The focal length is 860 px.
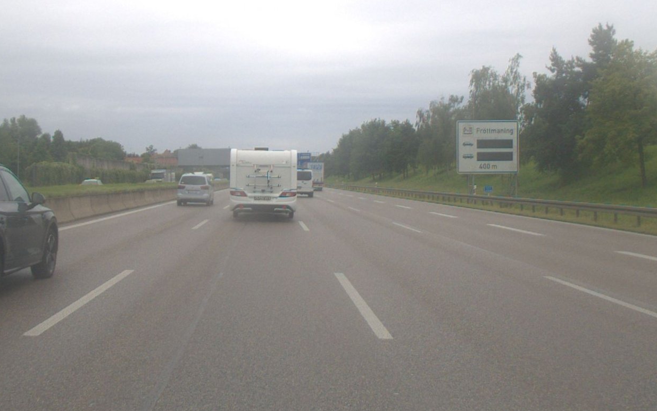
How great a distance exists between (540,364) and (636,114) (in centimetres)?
5137

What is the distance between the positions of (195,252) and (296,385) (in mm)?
11510

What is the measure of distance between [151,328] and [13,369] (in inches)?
79.6

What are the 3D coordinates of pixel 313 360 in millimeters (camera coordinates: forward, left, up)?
(7416, 129, -1265)

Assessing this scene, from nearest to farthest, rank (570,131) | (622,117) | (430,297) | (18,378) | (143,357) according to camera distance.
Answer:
1. (18,378)
2. (143,357)
3. (430,297)
4. (622,117)
5. (570,131)

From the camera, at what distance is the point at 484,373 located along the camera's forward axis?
7022mm

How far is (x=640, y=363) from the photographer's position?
296 inches

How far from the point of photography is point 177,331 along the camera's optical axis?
8.55m

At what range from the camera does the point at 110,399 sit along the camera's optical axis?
603cm

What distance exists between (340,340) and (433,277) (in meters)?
5.89

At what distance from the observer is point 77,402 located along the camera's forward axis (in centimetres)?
589

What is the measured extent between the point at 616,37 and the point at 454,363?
62.8m

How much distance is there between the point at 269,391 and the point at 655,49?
5487 cm

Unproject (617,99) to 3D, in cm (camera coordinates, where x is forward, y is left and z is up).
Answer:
(5542, -1834, 643)

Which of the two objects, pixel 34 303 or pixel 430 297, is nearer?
pixel 34 303

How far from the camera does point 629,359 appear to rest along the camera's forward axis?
7.74 metres

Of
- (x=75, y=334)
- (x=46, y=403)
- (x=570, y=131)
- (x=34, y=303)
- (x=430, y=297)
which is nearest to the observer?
(x=46, y=403)

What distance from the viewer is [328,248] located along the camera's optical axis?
1934cm

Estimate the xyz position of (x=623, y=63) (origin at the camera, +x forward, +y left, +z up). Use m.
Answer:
(57.33, -19.34, 8.94)

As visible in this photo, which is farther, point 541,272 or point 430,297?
point 541,272

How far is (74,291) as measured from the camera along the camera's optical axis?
37.5 feet

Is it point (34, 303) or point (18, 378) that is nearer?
point (18, 378)

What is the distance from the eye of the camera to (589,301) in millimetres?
11546
